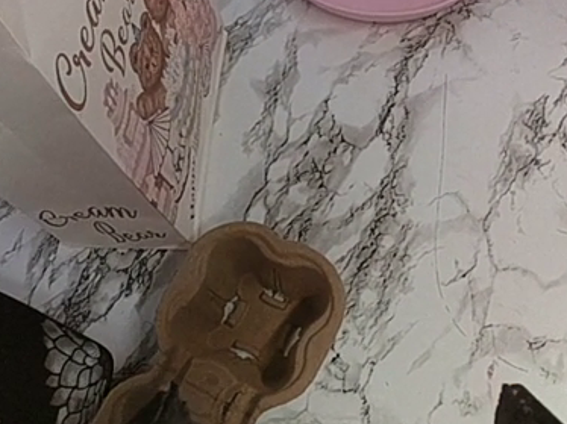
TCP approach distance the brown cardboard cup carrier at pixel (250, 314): 19 cm
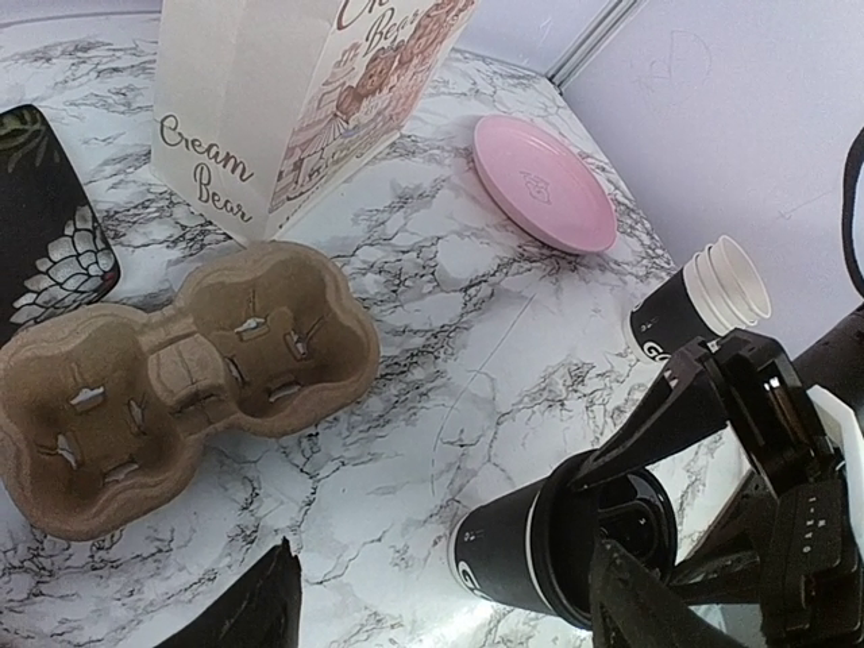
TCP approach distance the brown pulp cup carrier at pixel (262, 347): 17 cm
